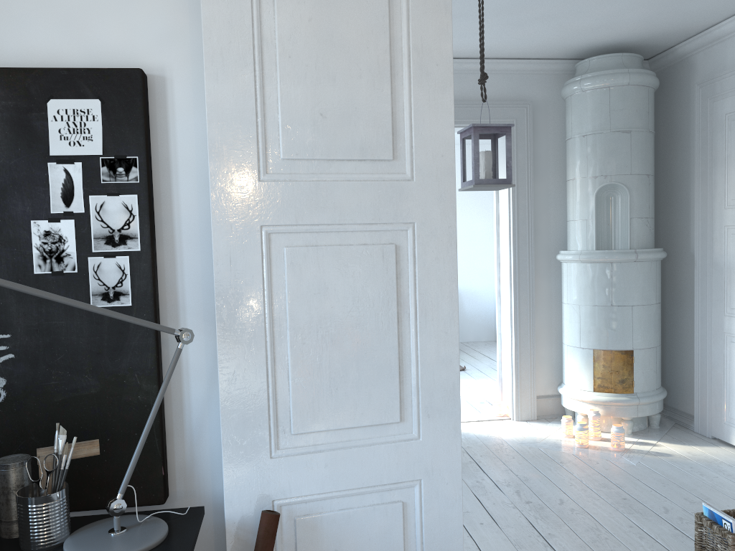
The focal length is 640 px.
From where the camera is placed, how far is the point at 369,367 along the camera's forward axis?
172cm

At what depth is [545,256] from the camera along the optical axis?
507cm

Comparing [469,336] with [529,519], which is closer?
[529,519]

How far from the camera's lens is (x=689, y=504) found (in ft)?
11.1

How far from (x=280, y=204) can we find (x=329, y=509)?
829 mm

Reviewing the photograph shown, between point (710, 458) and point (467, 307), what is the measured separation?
5.15m

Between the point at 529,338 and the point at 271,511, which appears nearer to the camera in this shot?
the point at 271,511

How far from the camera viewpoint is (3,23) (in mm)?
1659

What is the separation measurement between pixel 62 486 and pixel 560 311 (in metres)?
4.28

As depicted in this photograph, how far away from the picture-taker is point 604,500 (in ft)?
11.4

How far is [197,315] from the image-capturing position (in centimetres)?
177

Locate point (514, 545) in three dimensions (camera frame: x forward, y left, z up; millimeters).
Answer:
(2994, -691, -1216)

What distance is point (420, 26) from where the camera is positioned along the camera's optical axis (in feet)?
5.62

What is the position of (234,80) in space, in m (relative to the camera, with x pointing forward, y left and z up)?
(1.58, 0.33, 0.51)

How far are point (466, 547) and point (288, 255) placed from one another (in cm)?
200

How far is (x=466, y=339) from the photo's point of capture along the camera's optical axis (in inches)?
360

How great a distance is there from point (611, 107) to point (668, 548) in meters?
2.95

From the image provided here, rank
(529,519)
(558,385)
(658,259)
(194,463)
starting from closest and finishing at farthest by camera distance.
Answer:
(194,463)
(529,519)
(658,259)
(558,385)

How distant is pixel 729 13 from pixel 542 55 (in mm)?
1233

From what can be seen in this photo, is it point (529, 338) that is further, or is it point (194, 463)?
point (529, 338)

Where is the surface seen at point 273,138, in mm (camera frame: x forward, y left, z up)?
(1626, 241, 381)

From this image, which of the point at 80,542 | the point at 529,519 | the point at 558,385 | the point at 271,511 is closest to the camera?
the point at 80,542

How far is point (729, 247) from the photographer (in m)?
4.23
